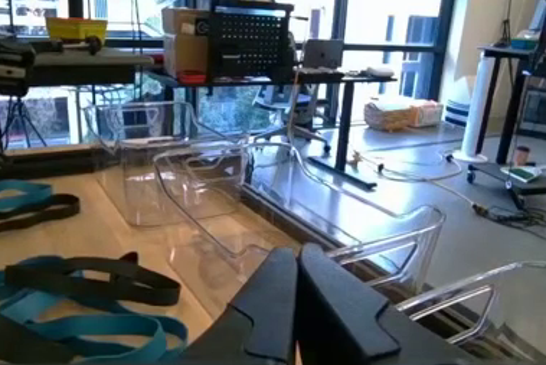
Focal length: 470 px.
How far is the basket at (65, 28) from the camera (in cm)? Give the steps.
True size ~ 15.8 cm
Edges: (47, 28), (105, 31)
Apparent size = sqrt((105 - 47)**2 + (31 - 28)**2) = 58 px
Distance from the camera = focal length * true size / apparent size = 470 * 15.8 / 58 = 128.0 cm
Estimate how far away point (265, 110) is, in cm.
377.7
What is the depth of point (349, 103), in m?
3.476
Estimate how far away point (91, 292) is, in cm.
38.6
